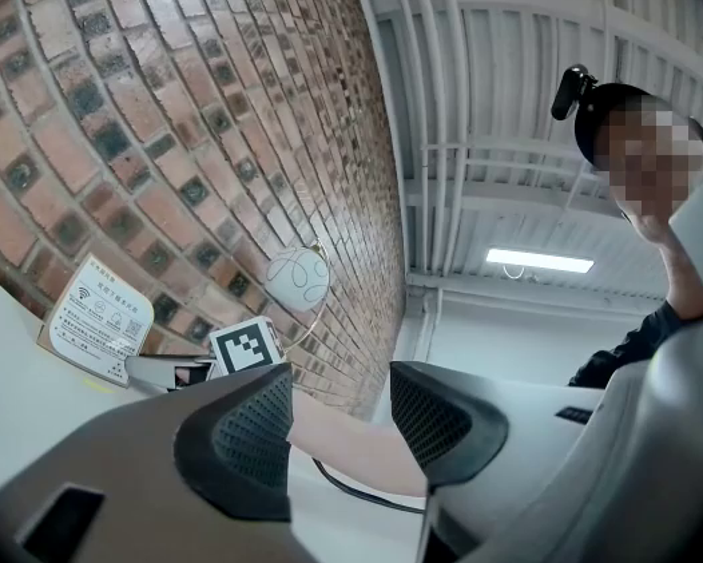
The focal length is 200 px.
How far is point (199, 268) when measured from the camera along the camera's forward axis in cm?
30.7

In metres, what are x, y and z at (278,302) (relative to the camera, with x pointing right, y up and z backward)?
(-0.193, -0.059, -0.521)

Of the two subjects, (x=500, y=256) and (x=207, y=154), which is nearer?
(x=207, y=154)

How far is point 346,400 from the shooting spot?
1.28 m

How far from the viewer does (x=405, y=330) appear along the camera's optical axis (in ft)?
10.61

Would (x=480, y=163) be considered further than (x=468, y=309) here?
No

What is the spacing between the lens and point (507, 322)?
8.987 ft

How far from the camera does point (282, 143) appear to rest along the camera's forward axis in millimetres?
409

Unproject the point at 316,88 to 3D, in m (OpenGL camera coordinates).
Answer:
(-0.101, 0.583, -0.450)

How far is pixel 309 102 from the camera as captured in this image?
445 millimetres

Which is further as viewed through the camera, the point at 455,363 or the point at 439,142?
the point at 455,363

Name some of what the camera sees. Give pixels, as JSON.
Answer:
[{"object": "dark cable", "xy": [361, 494]}]

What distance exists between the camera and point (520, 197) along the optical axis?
60.41 inches

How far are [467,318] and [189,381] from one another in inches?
136.12

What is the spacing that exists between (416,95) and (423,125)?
8.40 inches

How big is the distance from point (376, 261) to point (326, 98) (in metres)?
0.95

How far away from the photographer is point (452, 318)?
302.9cm

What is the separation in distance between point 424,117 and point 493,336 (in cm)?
303.5
